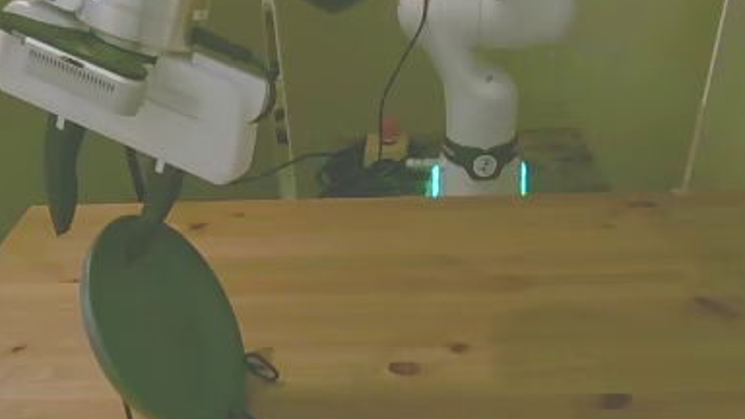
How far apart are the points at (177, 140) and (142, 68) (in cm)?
5.4
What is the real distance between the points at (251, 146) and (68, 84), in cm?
13.6
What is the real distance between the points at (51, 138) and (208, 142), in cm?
13.4
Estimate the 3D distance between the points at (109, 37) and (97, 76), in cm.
3.7
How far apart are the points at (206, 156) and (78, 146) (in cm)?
12.4
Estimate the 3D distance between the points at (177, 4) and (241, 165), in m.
0.115
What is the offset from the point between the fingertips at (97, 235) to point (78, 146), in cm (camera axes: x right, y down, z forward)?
-0.9, -6.8, -1.8
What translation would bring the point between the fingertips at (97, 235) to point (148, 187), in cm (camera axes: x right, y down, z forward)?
5.2, -3.5, -4.2
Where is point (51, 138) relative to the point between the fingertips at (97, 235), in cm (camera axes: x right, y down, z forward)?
-2.3, -7.2, -3.3
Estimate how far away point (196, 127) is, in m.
0.519
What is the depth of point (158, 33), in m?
0.490
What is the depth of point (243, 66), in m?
0.510
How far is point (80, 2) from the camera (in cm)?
48.7
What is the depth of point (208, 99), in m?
0.510
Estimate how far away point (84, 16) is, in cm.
48.9
